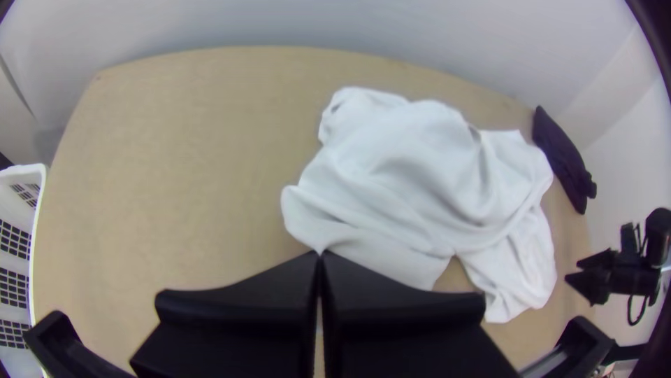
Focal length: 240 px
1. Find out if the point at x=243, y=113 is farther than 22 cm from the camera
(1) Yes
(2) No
(1)
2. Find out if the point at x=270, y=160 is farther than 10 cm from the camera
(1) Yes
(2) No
(1)
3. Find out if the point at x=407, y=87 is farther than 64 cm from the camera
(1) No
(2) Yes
(1)
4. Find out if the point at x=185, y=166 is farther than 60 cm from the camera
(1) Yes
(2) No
(2)
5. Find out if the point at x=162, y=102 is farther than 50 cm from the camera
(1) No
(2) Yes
(1)
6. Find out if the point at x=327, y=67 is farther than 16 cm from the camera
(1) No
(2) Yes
(2)
